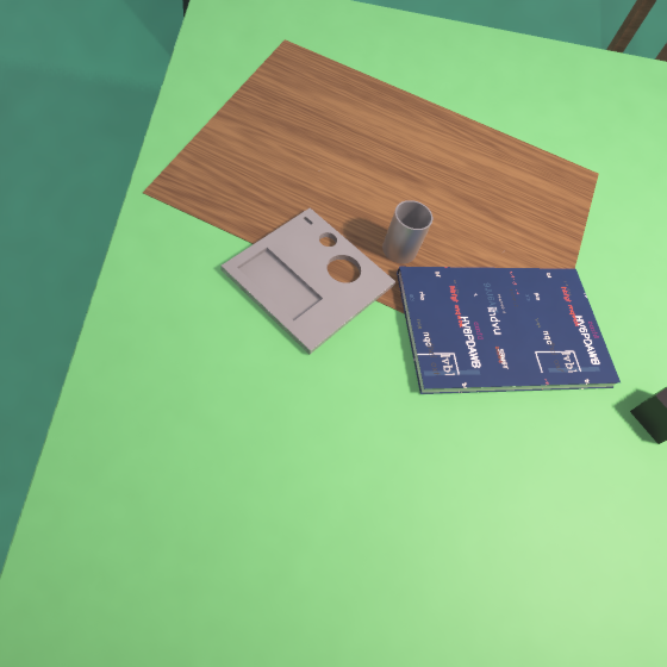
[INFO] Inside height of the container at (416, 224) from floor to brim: 64 mm
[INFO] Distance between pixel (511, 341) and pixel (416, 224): 187 mm
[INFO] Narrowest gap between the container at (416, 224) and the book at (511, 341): 14 mm
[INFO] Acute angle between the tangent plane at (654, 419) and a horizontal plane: 90°
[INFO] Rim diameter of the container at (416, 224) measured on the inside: 43 mm
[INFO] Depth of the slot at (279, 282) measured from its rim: 6 mm
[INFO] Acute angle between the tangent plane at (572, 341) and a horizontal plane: 0°
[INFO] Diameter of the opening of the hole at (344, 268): 43 mm
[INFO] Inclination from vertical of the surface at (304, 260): 90°
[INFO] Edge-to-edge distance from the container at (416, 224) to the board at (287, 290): 26 mm
